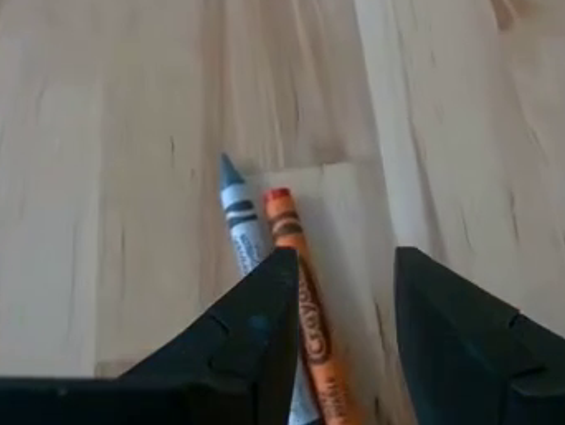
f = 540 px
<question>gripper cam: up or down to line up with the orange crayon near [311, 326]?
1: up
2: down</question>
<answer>2</answer>
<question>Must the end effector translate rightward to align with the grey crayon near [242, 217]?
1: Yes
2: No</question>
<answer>2</answer>
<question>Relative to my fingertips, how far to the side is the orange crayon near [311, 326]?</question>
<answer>0.8 cm to the left</answer>
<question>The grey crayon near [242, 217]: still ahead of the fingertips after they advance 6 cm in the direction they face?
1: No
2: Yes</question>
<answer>1</answer>
